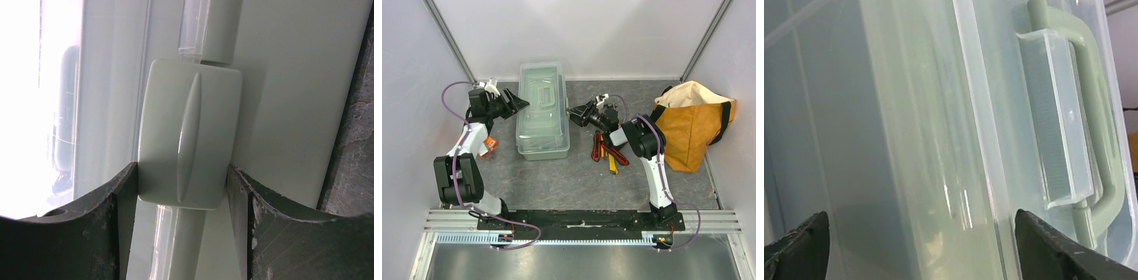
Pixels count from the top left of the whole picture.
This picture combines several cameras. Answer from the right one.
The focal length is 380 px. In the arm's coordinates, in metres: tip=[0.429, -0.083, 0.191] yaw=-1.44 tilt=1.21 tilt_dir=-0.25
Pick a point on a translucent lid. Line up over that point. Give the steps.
Translucent lid: pixel (905, 134)
Where the gripper would land: (924, 223)
Gap right in the image ≈ -0.023 m
Gap up in the image ≈ 0.029 m
Image right, in the arm's axes = (cos(yaw), sin(yaw)) = (cos(-1.44), sin(-1.44)) = (0.130, -0.991)
Image up, in the arm's axes = (-sin(yaw), cos(yaw)) = (0.991, 0.130)
Move = gap right * image right + gap up * image up = -0.023 * (0.130, -0.991) + 0.029 * (0.991, 0.130) = (0.026, 0.027) m
Goal = tip + move = (0.429, -0.083) + (0.026, 0.027) = (0.455, -0.056) m
Distance to move = sqrt(0.026^2 + 0.027^2) = 0.037 m
Lined up before the move (within 0.02 m)? 0.037 >= 0.02, so no
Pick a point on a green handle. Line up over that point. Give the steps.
Green handle: pixel (1093, 105)
Where the gripper would land: (924, 223)
Gap right in the image ≈ 0.096 m
Gap up in the image ≈ 0.066 m
Image right, in the arm's axes = (cos(yaw), sin(yaw)) = (cos(-1.44), sin(-1.44)) = (0.130, -0.991)
Image up, in the arm's axes = (-sin(yaw), cos(yaw)) = (0.991, 0.130)
Move = gap right * image right + gap up * image up = 0.096 * (0.130, -0.991) + 0.066 * (0.991, 0.130) = (0.078, -0.087) m
Goal = tip + move = (0.429, -0.083) + (0.078, -0.087) = (0.507, -0.170) m
Distance to move = sqrt(0.078^2 + (-0.087)^2) = 0.117 m
Lined up before the move (within 0.02 m)? 0.117 >= 0.02, so no
